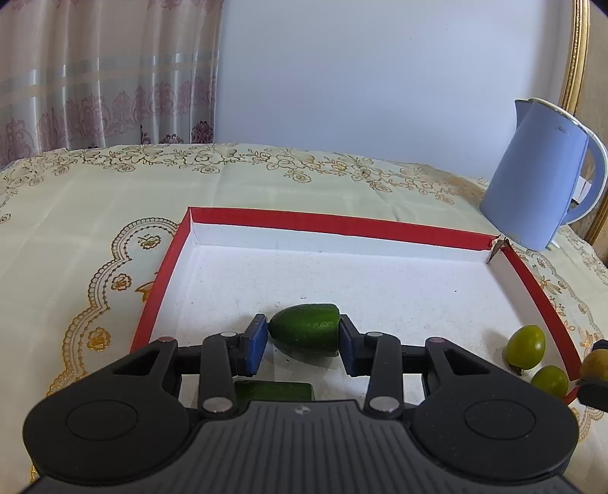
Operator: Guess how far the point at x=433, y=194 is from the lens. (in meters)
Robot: 0.413
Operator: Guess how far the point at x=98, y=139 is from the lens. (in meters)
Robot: 0.596
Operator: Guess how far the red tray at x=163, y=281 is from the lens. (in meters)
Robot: 0.157
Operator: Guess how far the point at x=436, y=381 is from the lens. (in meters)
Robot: 0.070
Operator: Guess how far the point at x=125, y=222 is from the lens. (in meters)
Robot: 0.237
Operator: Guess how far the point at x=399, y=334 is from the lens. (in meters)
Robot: 0.186
